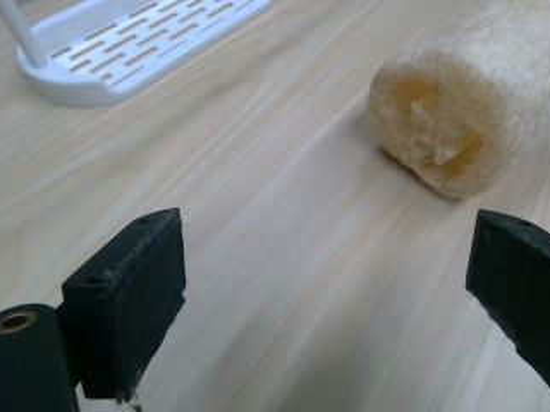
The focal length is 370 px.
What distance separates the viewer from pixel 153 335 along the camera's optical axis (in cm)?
8.0

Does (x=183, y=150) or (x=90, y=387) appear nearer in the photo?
(x=90, y=387)

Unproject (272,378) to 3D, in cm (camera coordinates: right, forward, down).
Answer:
(-0.1, 12.5, 5.8)

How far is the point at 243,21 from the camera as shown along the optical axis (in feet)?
0.767

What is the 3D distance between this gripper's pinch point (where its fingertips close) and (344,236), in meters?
0.044

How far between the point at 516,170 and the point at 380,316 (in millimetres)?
103

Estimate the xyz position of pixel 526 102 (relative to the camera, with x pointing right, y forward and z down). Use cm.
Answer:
(8.6, 12.2, -3.6)

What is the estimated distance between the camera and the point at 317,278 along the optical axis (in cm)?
14.4

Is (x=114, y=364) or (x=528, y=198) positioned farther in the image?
(x=528, y=198)

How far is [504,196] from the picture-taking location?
165mm

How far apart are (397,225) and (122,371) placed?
0.121 m

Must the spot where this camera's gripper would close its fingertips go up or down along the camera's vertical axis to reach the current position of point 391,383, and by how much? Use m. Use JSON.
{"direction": "down", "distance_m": 0.053}

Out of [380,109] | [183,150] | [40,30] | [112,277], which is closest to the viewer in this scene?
[112,277]

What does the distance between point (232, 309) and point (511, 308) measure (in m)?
0.091

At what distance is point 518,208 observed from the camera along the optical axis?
0.162 metres

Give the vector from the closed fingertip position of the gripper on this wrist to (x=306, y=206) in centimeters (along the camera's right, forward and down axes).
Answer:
(-0.2, 4.9, -0.7)

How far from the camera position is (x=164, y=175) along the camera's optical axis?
0.171m

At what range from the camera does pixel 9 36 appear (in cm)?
22.5

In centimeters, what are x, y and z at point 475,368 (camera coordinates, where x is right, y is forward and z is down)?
(7.0, 12.6, 5.7)

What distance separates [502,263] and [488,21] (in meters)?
0.107

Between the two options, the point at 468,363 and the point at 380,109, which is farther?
the point at 380,109

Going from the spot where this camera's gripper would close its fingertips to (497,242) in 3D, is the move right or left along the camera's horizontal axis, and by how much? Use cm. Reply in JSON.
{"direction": "right", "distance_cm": 3.5}

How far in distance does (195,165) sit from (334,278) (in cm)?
8.2

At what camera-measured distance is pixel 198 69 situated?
0.693 feet

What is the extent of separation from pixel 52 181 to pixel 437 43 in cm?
16.8

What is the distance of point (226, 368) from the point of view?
127 mm

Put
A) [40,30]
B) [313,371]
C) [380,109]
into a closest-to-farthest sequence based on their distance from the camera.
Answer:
[313,371]
[380,109]
[40,30]
